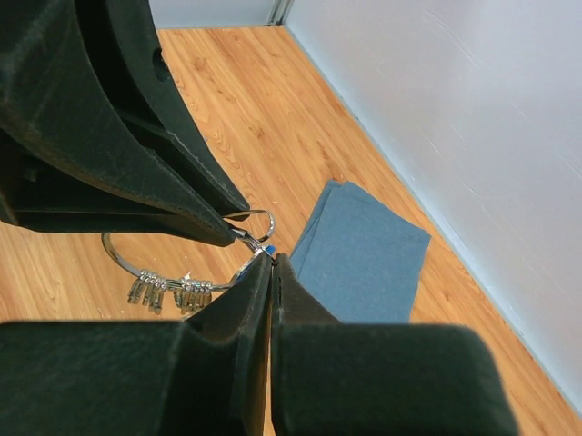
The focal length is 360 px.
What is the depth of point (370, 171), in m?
0.714
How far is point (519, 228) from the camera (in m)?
0.610
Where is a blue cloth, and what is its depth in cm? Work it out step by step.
Position in the image: (358, 254)
Edges: (304, 231), (417, 285)
Apparent span = √((417 − 304)² + (285 − 231)²) = 125 px
True span ≈ 20.8 cm
Depth = focal length × true span / apparent span = 360 × 20.8 / 125 = 59.9 cm
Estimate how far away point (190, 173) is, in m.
0.119
